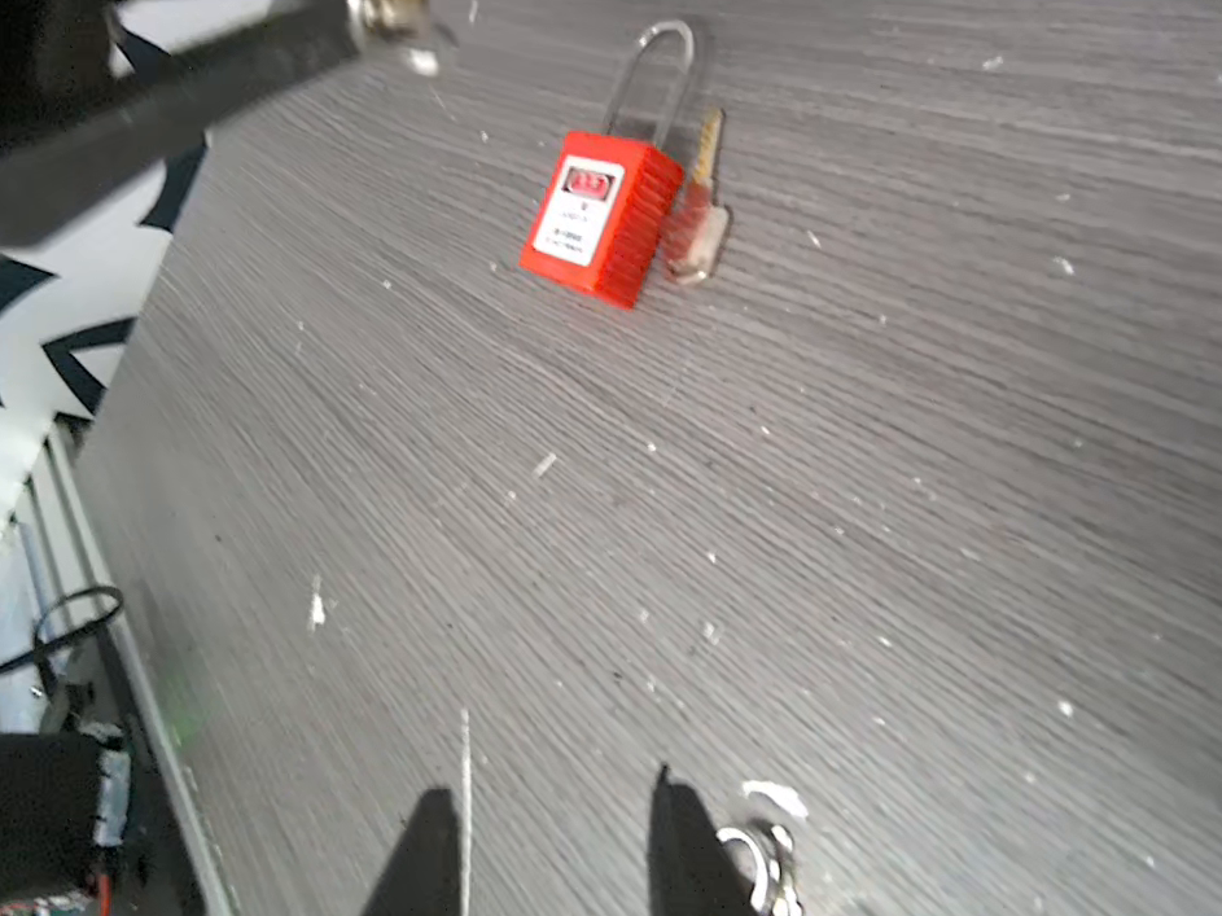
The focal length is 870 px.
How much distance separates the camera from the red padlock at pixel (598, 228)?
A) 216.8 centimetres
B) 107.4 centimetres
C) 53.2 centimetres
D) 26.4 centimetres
D
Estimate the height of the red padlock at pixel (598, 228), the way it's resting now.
2.1 centimetres
